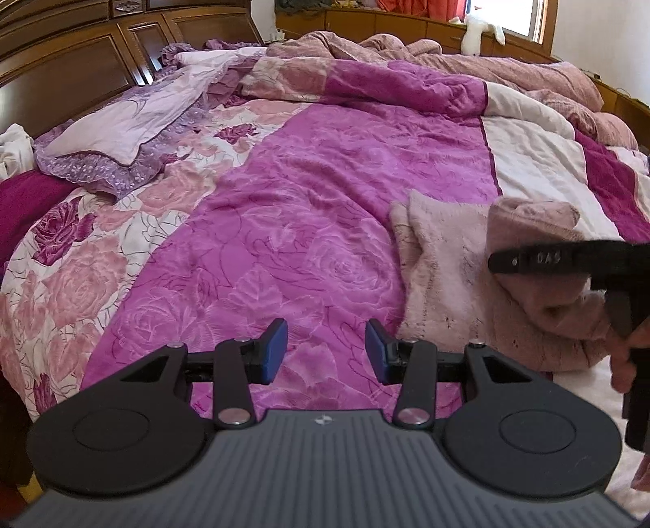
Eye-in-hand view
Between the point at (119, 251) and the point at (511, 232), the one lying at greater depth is the point at (119, 251).
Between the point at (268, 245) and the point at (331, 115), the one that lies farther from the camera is the point at (331, 115).
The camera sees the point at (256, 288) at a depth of 27.5 centimetres.
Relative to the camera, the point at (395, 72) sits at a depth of 59.5 centimetres.
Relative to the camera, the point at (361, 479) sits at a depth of 4.3 centimetres.
